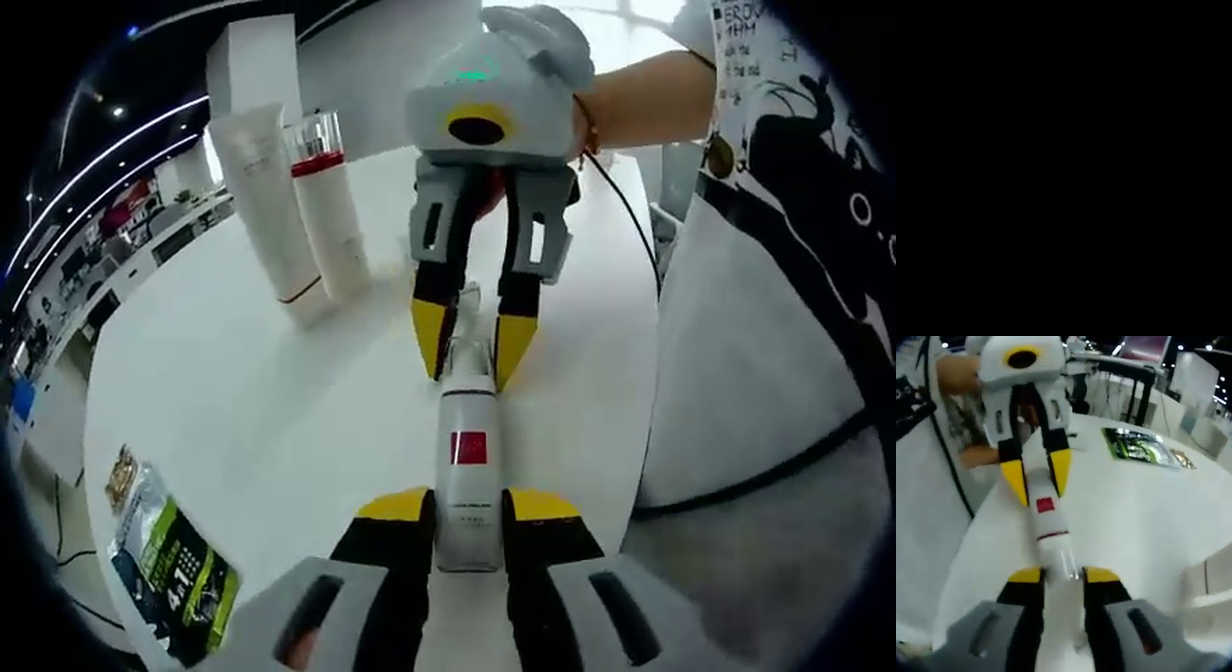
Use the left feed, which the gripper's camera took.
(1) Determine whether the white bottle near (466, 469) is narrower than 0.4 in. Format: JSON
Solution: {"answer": false}
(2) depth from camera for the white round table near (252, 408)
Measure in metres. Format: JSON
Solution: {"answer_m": 0.172}
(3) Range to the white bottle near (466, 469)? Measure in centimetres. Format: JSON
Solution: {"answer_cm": 11.4}
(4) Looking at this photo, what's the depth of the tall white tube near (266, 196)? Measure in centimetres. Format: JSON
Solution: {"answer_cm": 14.8}
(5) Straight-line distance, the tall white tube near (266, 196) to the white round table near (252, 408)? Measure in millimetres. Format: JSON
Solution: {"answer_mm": 149}
